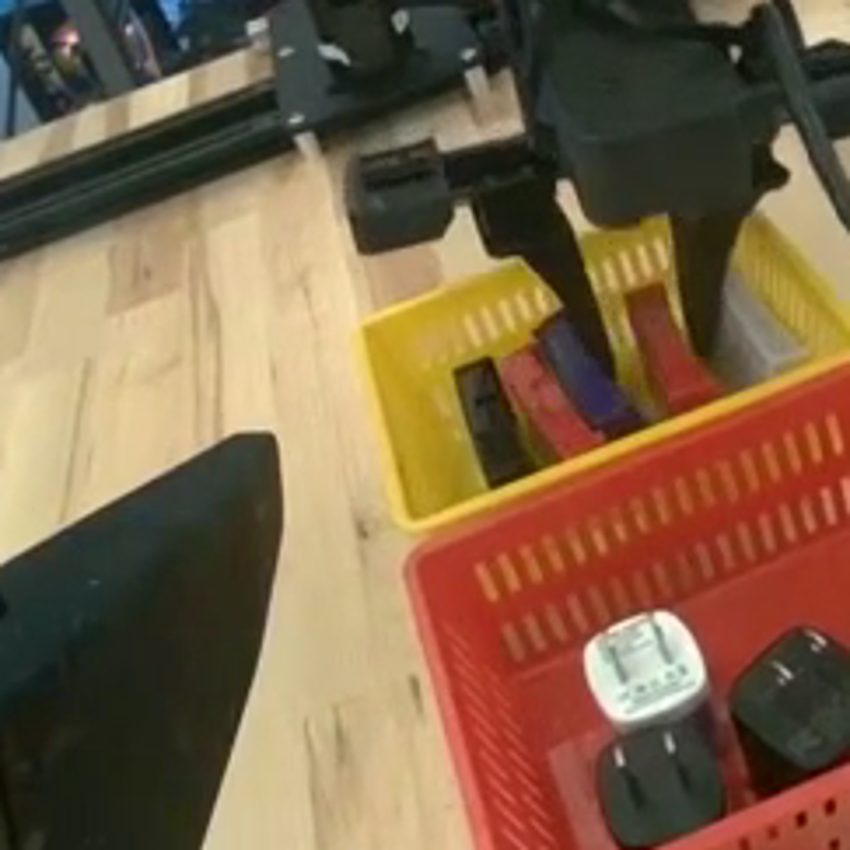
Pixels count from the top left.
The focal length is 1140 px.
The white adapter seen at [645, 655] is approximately 3 cm in width.
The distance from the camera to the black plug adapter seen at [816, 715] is 27 cm.
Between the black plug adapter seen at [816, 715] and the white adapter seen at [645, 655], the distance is 5 cm.
